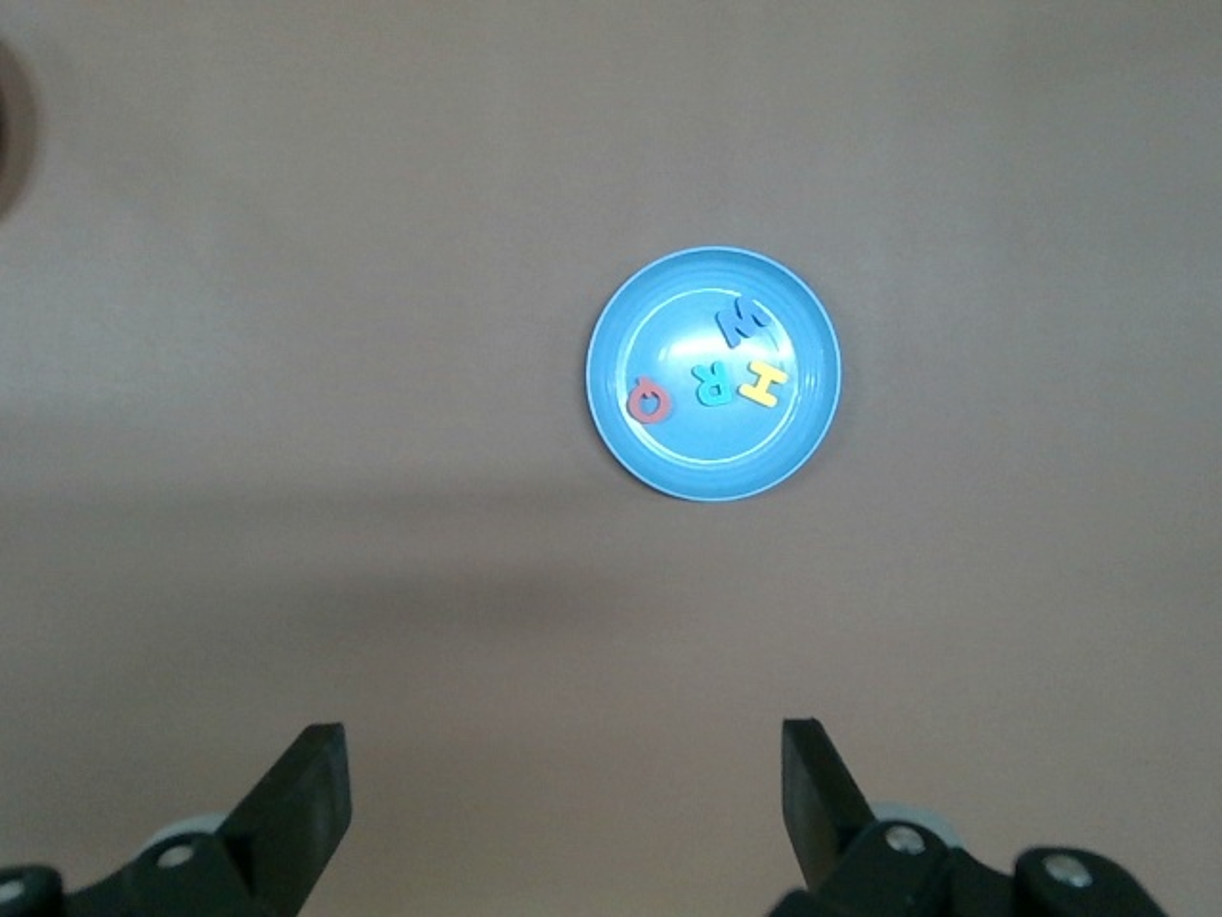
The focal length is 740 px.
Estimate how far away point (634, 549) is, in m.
0.61
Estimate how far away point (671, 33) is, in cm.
56.9
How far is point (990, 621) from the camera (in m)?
0.61
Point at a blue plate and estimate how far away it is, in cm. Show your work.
Location: (715, 352)
Opposite edges: (587, 373), (839, 373)
Apparent size = 839 - 587 = 252 px
True size ≈ 19.6 cm
Depth = focal length · true size / apparent size = 740 · 19.6 / 252 = 57.6 cm
